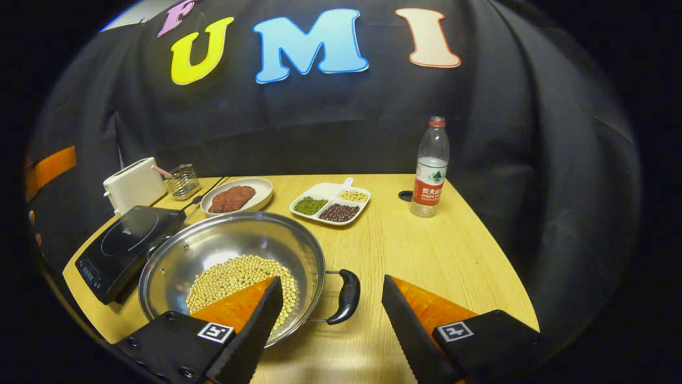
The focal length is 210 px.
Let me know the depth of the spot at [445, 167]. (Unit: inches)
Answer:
about 14.9 in
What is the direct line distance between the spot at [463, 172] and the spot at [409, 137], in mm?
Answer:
about 241 mm
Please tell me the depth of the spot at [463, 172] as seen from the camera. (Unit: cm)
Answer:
about 63.1 cm
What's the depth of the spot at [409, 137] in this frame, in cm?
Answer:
about 60.7 cm
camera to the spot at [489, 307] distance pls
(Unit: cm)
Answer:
about 19.3 cm
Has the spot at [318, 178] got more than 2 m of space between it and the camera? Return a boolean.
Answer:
false
